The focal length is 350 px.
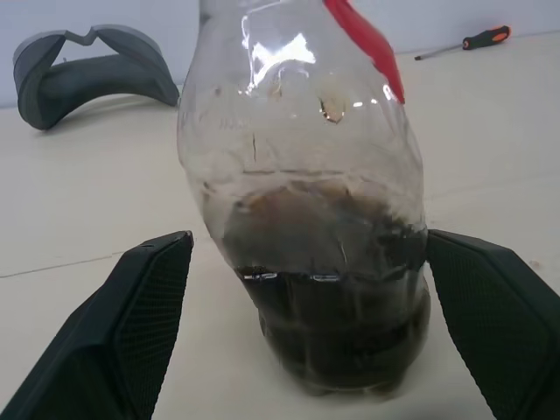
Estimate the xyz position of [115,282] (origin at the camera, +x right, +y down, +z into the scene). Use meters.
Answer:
(-0.033, 0.014, 0.068)

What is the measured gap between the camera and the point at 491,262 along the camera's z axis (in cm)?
7.2

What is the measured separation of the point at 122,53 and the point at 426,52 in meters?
0.42

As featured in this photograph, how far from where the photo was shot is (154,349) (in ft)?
0.23

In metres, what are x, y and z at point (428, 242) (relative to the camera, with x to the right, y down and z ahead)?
(0.042, 0.008, 0.096)

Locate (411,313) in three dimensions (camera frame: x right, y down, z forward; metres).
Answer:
(0.041, 0.031, 0.105)

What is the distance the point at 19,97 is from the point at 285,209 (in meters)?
0.40

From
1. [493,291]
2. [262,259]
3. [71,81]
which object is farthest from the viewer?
[71,81]

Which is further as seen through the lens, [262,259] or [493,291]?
[262,259]

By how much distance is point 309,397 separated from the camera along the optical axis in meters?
0.12

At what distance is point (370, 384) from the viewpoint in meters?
0.11

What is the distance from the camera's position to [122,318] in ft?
0.20

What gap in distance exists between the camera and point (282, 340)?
11.3 centimetres

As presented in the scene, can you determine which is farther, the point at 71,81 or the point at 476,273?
the point at 71,81

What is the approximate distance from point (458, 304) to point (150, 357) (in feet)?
0.23

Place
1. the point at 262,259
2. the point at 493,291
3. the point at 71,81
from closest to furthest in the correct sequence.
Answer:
the point at 493,291
the point at 262,259
the point at 71,81

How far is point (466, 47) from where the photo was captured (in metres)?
0.50

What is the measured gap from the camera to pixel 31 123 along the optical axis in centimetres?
38.2

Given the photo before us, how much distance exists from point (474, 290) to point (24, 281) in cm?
23.9

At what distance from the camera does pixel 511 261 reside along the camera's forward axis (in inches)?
2.82

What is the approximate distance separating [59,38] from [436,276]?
0.41 metres

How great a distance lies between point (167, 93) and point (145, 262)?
1.253 ft
